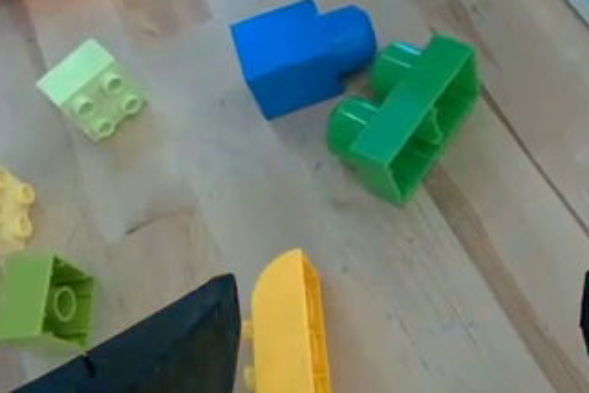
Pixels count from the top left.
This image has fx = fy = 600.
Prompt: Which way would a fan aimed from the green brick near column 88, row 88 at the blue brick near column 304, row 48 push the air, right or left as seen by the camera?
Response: Right.

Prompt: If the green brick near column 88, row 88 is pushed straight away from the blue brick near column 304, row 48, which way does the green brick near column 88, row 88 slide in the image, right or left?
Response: Left.

